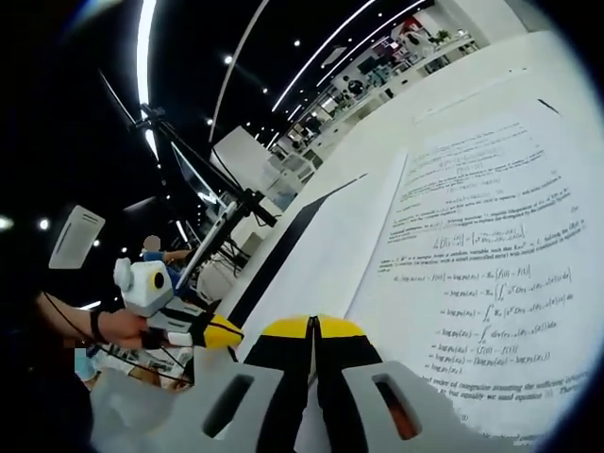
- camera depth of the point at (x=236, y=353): 0.20 m
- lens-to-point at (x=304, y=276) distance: 0.21 m
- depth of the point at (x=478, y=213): 0.09 m
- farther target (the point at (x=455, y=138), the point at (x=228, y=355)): The point at (x=228, y=355)
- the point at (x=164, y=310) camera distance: 0.21 m
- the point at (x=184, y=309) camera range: 0.23 m
